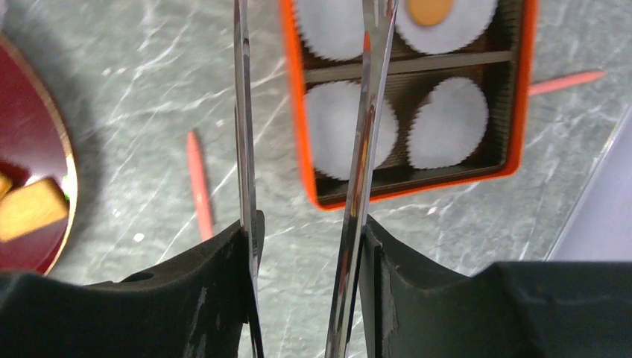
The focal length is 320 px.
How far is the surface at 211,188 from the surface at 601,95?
around 443 mm

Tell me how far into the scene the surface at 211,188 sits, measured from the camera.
around 300 mm

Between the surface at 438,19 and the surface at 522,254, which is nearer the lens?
the surface at 438,19

